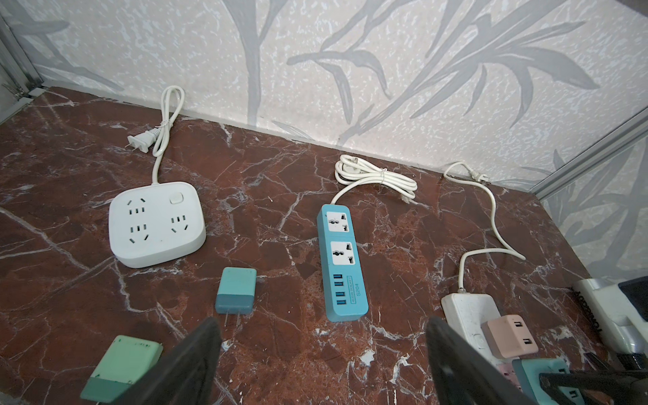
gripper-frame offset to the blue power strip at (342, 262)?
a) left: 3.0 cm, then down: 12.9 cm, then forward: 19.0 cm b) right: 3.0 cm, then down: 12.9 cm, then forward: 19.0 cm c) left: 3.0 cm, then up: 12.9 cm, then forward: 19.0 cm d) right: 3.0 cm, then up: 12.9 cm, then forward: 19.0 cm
b
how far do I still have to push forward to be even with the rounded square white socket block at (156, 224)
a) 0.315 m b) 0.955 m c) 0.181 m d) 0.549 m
c
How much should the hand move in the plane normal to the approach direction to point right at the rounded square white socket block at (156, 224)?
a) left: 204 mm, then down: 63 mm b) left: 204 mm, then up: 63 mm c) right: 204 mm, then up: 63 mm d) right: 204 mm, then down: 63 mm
a
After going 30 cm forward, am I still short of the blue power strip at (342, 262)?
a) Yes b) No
b
